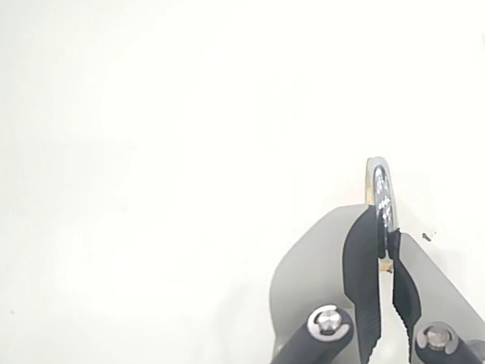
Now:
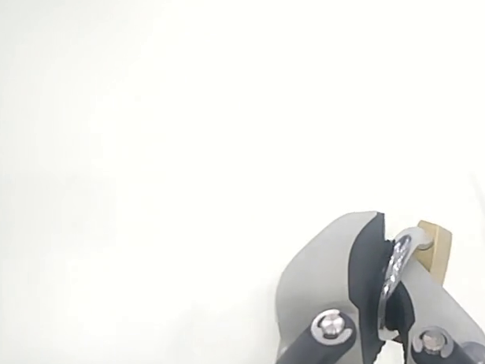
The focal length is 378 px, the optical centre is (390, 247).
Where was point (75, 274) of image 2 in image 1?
[111, 250]
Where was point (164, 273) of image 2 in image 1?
[198, 255]
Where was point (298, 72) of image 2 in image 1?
[345, 46]
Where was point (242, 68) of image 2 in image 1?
[285, 40]
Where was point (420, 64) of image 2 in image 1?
[478, 39]
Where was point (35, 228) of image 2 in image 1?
[72, 201]
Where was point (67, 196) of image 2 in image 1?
[104, 170]
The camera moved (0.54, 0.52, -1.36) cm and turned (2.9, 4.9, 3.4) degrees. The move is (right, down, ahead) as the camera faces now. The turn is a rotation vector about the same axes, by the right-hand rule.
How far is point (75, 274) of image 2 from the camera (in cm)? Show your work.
In image 1: (111, 250)
Lens distortion: too large to triangulate
Estimated depth ≈ 17.6 cm
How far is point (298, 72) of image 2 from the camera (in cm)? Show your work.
In image 1: (345, 46)
Lens distortion: small
With the camera's turn undone = (345, 46) rotated by (-2.9, -4.9, -3.4) degrees = (302, 71)
Shift in x = 302 - 298 = 4 px, too small to triangulate
Estimated depth ≈ 19.7 cm
